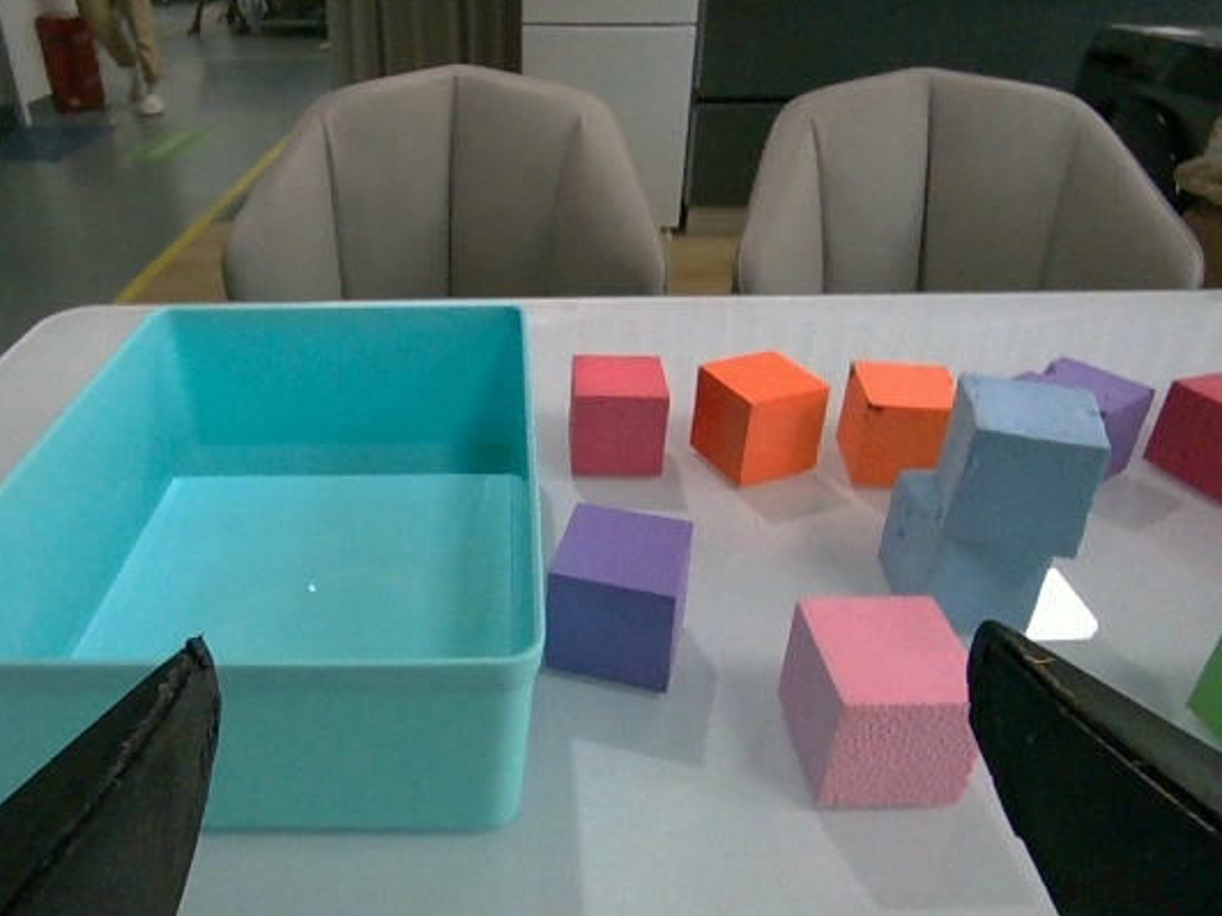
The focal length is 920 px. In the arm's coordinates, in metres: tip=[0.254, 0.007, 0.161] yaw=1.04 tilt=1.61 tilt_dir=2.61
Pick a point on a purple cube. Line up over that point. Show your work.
Purple cube: pixel (617, 594)
Where the gripper would land: below the image
Offset right in the image ≈ 0.057 m
Offset up in the image ≈ 0.248 m
Image right, in the arm's axes = (cos(yaw), sin(yaw)) = (cos(1.04), sin(1.04)) = (0.506, 0.862)
Image up, in the arm's axes = (-sin(yaw), cos(yaw)) = (-0.862, 0.506)
Move = offset right * image right + offset up * image up = 0.057 * (0.506, 0.862) + 0.248 * (-0.862, 0.506) = (-0.185, 0.175) m
New position = tip + move = (0.254, 0.007) + (-0.185, 0.175) = (0.069, 0.182) m
Distance to move = sqrt((-0.185)^2 + 0.175^2) = 0.255 m
Already lined up (within 0.02 m)? 0.255 >= 0.02, so no
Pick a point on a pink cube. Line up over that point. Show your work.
Pink cube: pixel (873, 696)
Where the gripper would land: below the image
Offset right in the image ≈ 0.145 m
Offset up in the image ≈ 0.179 m
Image right, in the arm's axes = (cos(yaw), sin(yaw)) = (cos(1.04), sin(1.04)) = (0.506, 0.862)
Image up, in the arm's axes = (-sin(yaw), cos(yaw)) = (-0.862, 0.506)
Move = offset right * image right + offset up * image up = 0.145 * (0.506, 0.862) + 0.179 * (-0.862, 0.506) = (-0.081, 0.216) m
New position = tip + move = (0.254, 0.007) + (-0.081, 0.216) = (0.173, 0.223) m
Distance to move = sqrt((-0.081)^2 + 0.216^2) = 0.231 m
Already lined up (within 0.02 m)? 0.231 >= 0.02, so no
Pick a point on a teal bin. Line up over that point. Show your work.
Teal bin: pixel (360, 749)
Where the gripper would land: below the image
Offset right in the image ≈ -0.047 m
Offset up in the image ≈ 0.164 m
Image right, in the arm's axes = (cos(yaw), sin(yaw)) = (cos(1.04), sin(1.04)) = (0.506, 0.862)
Image up, in the arm's axes = (-sin(yaw), cos(yaw)) = (-0.862, 0.506)
Move = offset right * image right + offset up * image up = -0.047 * (0.506, 0.862) + 0.164 * (-0.862, 0.506) = (-0.165, 0.042) m
New position = tip + move = (0.254, 0.007) + (-0.165, 0.042) = (0.089, 0.049) m
Distance to move = sqrt((-0.165)^2 + 0.042^2) = 0.170 m
Already lined up (within 0.02 m)? 0.170 >= 0.02, so no
